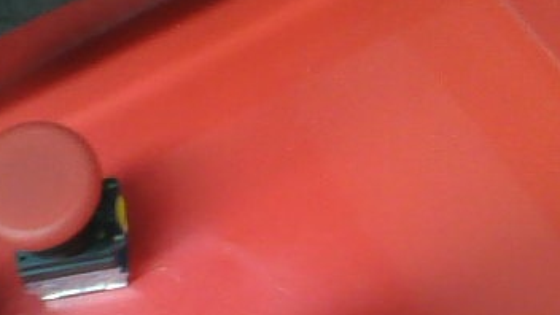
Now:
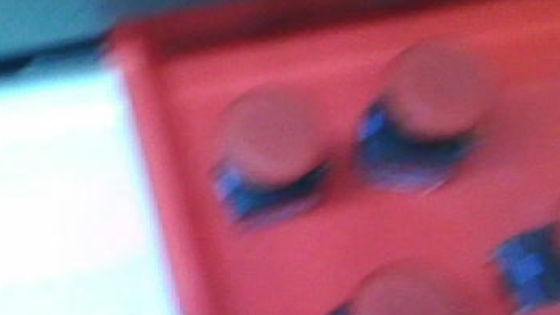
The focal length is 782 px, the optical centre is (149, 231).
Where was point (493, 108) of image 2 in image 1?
[175, 162]
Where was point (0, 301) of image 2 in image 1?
out of view
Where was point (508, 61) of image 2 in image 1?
[178, 103]
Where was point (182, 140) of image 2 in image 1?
out of view
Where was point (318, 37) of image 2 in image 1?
out of view
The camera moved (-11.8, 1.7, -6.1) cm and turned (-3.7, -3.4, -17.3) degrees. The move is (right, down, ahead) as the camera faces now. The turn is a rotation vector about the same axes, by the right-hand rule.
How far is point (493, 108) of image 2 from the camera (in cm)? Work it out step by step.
In image 1: (175, 162)
Lens distortion: small
Without the rotation = (175, 162) rotated by (3.7, 3.4, 17.3) degrees = (249, 129)
Shift in x = 249 − 493 = -244 px
Pixels from centre = 249 − 149 = 100 px
Depth = (focal length × move right − pixels from centre × move ahead) ÷ shift = (782 × (-11.8) − 100 × (-6.1)) ÷ (-244) = (-9227.6 − (-610)) ÷ (-244) = -8617.6 ÷ (-244) = 35.3 cm
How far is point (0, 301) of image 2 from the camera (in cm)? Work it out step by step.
In image 1: out of view, so can't triangulate
Depth ≈ 34.9 cm
